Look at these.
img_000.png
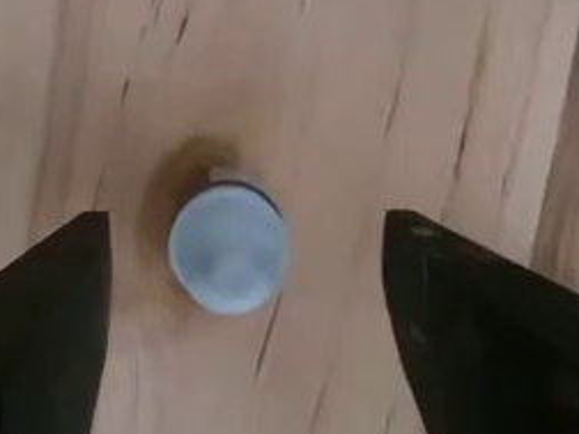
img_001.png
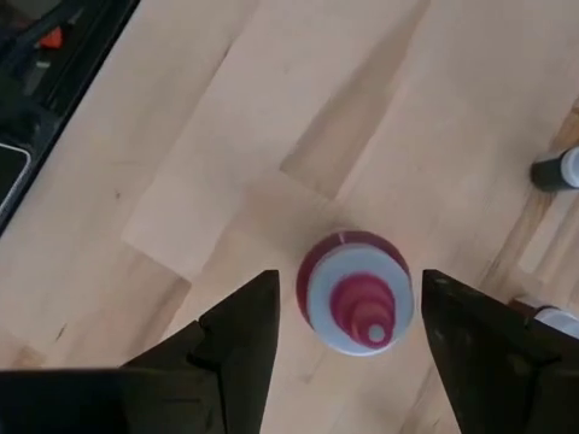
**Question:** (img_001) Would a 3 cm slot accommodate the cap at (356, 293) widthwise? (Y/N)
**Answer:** Y

